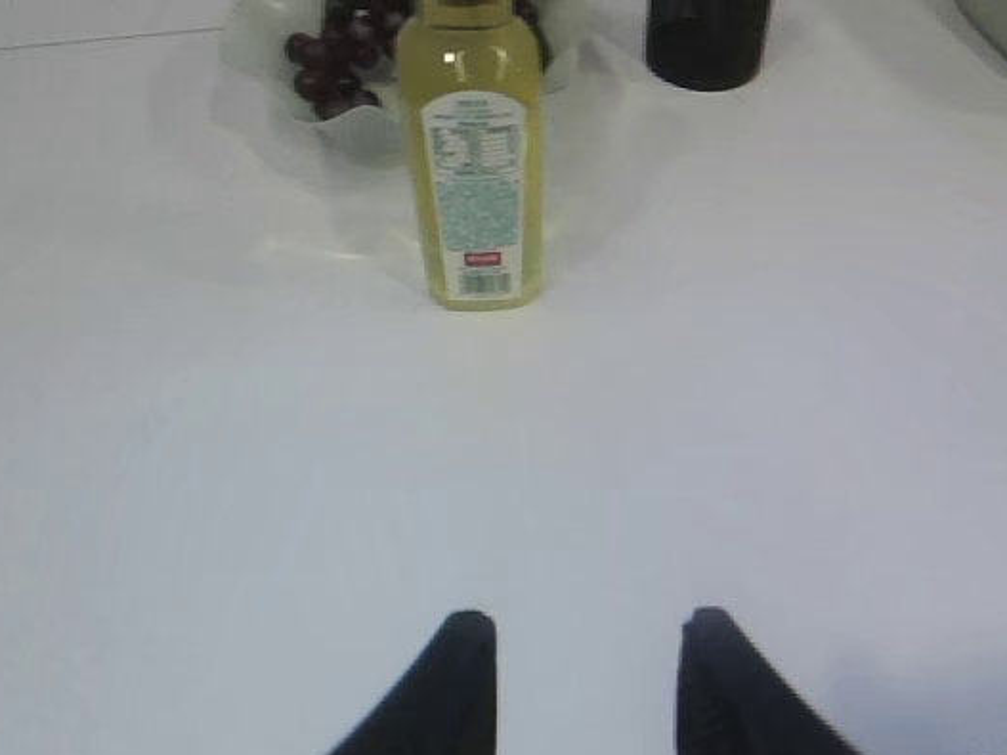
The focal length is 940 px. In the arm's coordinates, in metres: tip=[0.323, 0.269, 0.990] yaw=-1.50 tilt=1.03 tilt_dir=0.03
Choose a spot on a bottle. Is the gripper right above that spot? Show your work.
Bottle: pixel (471, 155)
Spot straight below the gripper: below the picture
Error right in the picture: about -0.040 m
Error up in the picture: about 0.300 m
Picture right, in the arm's axes = (cos(yaw), sin(yaw)) = (cos(-1.50), sin(-1.50)) = (0.071, -0.997)
Picture up, in the arm's axes = (-sin(yaw), cos(yaw)) = (0.997, 0.071)
Move = error right * picture right + error up * picture up = -0.040 * (0.071, -0.997) + 0.300 * (0.997, 0.071) = (0.296, 0.061) m
Goal = tip + move = (0.323, 0.269) + (0.296, 0.061) = (0.619, 0.330) m
Length of the move = sqrt(0.296^2 + 0.061^2) = 0.302 m
Lined up (within 0.02 m)? 0.302 >= 0.02, so no
